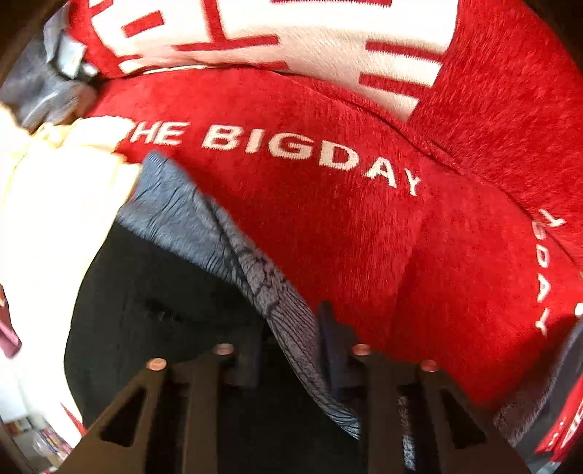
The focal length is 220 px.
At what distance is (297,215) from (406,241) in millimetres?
83

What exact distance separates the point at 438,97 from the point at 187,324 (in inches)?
9.71

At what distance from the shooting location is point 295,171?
0.15 metres

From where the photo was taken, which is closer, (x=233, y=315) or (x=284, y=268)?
(x=233, y=315)

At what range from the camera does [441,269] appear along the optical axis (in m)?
0.15

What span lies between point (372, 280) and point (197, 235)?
11.3cm

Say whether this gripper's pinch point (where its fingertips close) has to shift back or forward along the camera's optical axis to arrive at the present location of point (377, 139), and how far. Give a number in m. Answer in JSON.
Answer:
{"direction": "forward", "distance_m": 0.033}

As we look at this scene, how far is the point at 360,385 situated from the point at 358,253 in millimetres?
94

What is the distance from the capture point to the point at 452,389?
0.05 m

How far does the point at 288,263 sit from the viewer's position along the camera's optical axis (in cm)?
13.6

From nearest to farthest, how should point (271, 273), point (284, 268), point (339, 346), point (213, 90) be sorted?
point (339, 346)
point (271, 273)
point (284, 268)
point (213, 90)

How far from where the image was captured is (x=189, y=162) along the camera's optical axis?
141mm

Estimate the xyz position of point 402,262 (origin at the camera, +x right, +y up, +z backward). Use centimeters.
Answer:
(7.9, -1.0, -15.1)

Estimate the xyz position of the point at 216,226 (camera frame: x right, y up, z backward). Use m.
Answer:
(-0.040, 0.012, -0.114)

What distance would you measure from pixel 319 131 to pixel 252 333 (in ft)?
0.47

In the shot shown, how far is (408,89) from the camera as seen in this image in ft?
0.45

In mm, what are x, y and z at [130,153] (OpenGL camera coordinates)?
(-138, 80, -141)

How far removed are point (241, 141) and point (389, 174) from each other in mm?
114

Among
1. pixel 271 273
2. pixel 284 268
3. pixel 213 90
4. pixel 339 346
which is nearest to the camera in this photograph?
pixel 339 346

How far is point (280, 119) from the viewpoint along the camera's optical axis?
153mm

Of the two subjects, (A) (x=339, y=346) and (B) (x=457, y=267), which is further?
(B) (x=457, y=267)

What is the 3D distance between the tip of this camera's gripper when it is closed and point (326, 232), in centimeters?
5.1

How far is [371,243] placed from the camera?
0.15 metres

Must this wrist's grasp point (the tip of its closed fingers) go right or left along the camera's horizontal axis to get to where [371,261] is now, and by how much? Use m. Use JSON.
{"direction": "right", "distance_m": 0.053}

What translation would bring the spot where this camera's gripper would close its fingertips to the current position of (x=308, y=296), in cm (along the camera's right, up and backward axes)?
(1.0, 0.6, -0.4)

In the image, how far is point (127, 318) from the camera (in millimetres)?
105

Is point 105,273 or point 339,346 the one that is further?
point 105,273
